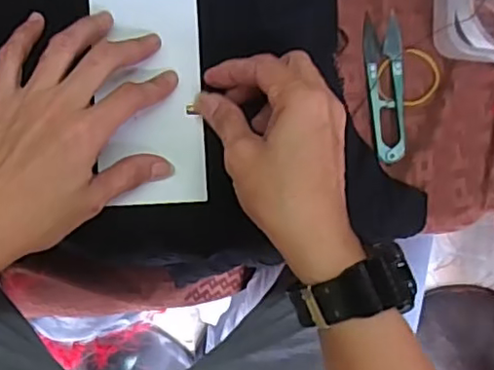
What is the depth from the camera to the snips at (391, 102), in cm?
41.3
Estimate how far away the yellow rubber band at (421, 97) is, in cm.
41.9
